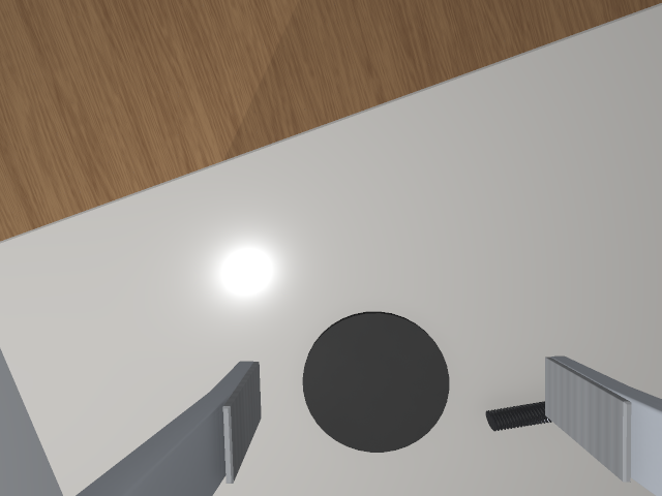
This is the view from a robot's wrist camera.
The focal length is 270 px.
Input: How far is the coaster @ [375, 381] from where the picture was taken?
Output: 186mm
Input: What is the true 3D distance from the coaster @ [375, 381] to the spot at [50, 384]?
Output: 238mm
Input: What depth would a depth sensor at the camera report for the spot at [90, 190]?
Output: 897mm
Input: Please give distance of the spot at [128, 274] from the spot at [90, 190].
Output: 978mm
Input: Next, the distance between the spot at [300, 221] and the spot at [338, 266].
Output: 40mm
Input: What's the distance from my viewpoint to the spot at [128, 274]?
Output: 192mm
Input: How far does the spot at [300, 221] lie from the point of view of this shot?
Output: 184mm
Input: How far is the spot at [216, 178] from where the picture was taken?
Output: 184mm
